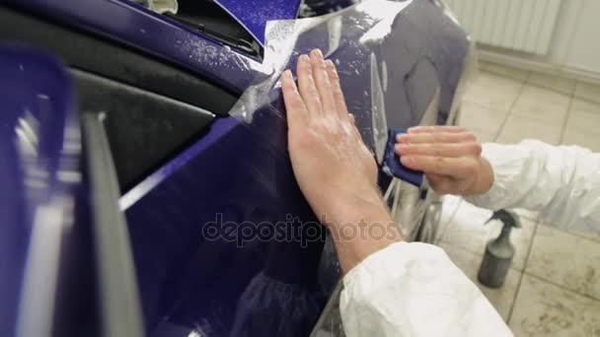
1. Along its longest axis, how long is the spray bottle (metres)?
0.24m end to end.
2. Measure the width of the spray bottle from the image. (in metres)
Somewhere near 0.09m.
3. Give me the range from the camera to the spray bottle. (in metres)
Its depth is about 2.33m.
